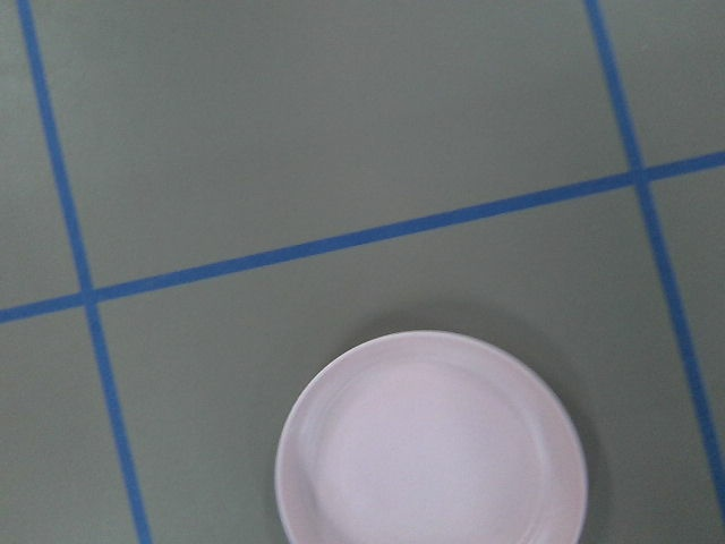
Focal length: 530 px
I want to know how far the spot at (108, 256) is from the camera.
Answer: That's 38.9 cm.
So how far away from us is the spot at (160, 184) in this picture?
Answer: Looks like 38.7 cm.
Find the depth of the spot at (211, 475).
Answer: That's 38.2 cm.
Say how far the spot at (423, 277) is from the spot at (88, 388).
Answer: Close to 25.9 cm.
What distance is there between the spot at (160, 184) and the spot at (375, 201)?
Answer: That's roughly 15.9 cm.
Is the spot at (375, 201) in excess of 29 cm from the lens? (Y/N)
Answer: Y
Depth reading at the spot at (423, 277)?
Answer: The depth is 37.3 cm.
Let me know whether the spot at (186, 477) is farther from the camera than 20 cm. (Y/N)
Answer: Y
